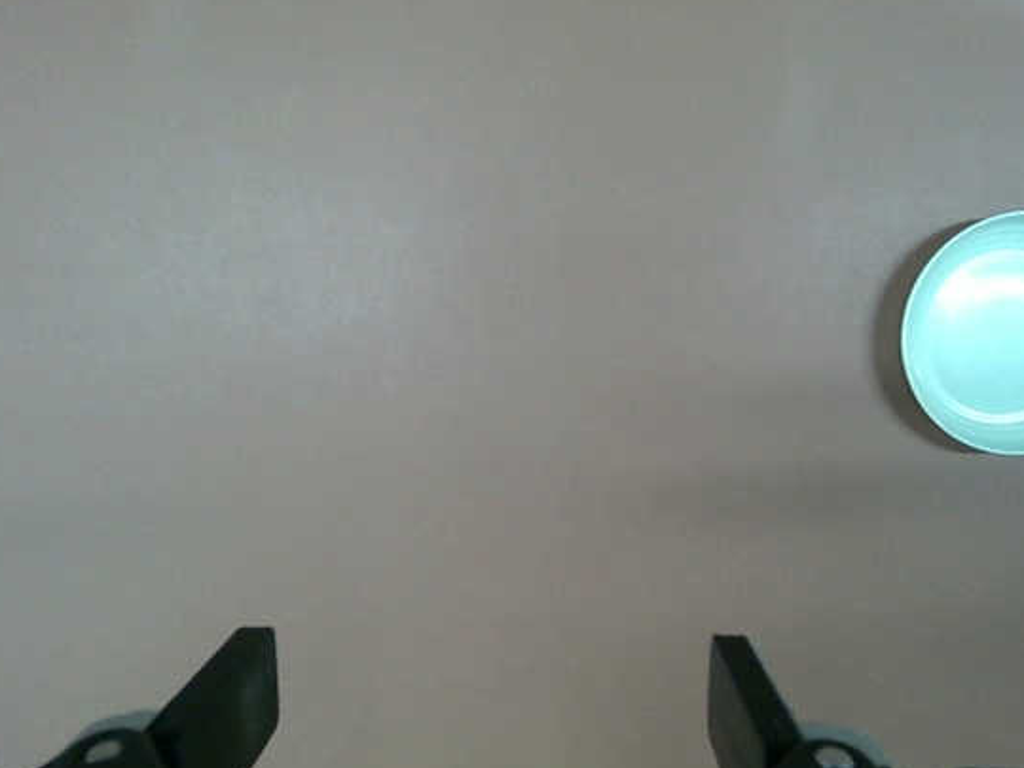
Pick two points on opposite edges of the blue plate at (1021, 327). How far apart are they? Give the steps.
Actual span ≈ 20.0 cm
Opposite edges: (1021, 211), (1021, 454)
Span in the image = 454 - 211 = 243 px
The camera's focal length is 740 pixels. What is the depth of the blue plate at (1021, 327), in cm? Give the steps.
Depth = focal length * actual span / span in the image = 740 * 20.0 / 243 = 60.9 cm
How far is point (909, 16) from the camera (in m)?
0.592
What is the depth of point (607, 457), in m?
0.630
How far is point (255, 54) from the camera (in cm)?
59.6
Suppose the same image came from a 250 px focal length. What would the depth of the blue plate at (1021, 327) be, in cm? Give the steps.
Depth = focal length * actual span / span in the image = 250 * 20.0 / 243 = 20.6 cm
